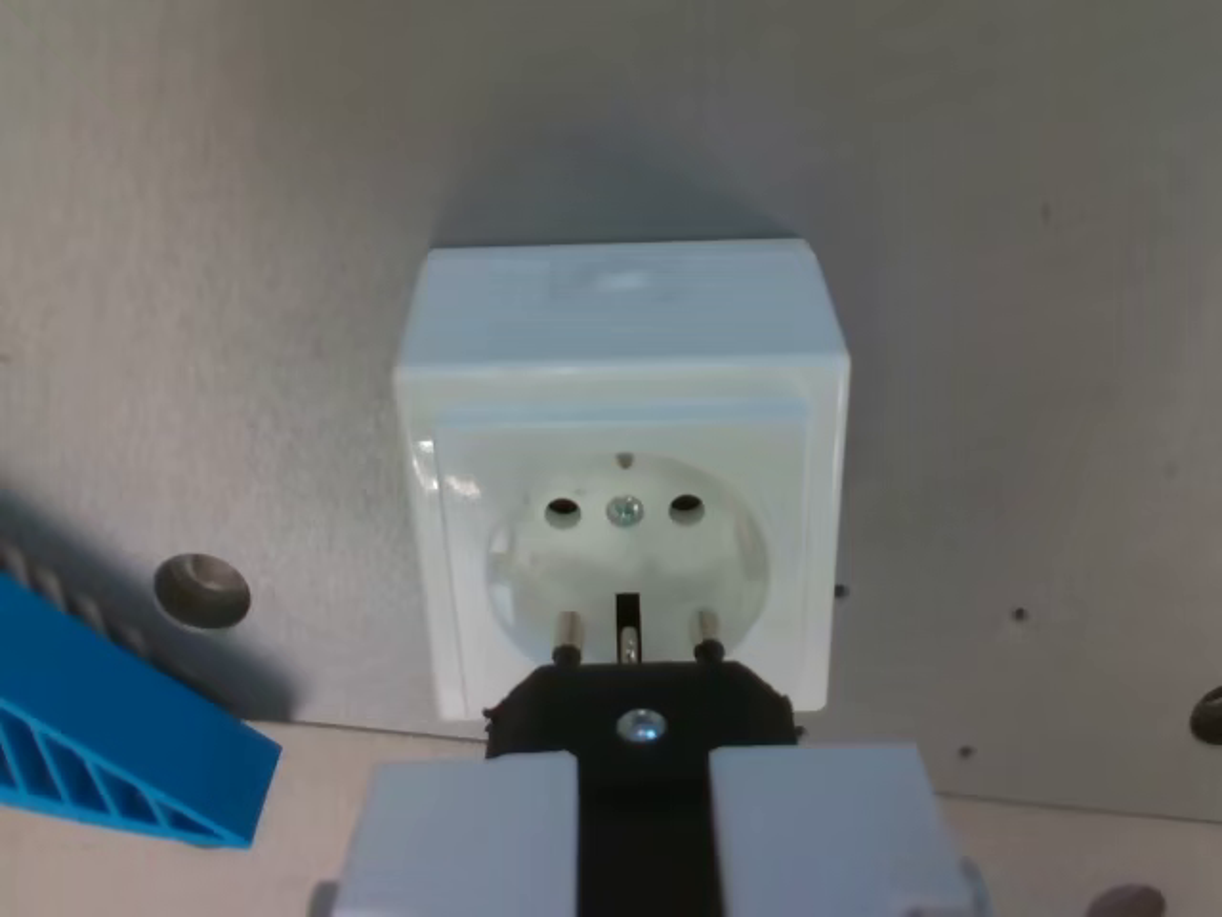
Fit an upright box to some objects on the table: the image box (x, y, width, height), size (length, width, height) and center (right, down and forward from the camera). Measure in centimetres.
- white power socket: [395, 241, 455, 479], [6.0, 5.9, 5.0], [0.3, 0.0, 18.2] cm

